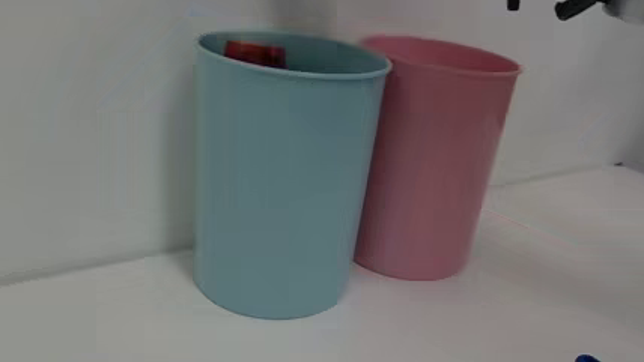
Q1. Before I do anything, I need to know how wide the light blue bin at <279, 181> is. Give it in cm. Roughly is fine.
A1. 13

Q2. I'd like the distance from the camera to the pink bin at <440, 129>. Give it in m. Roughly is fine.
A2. 0.50

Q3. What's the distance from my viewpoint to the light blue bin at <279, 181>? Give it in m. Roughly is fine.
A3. 0.43

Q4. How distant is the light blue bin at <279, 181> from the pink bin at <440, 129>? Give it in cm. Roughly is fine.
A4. 15

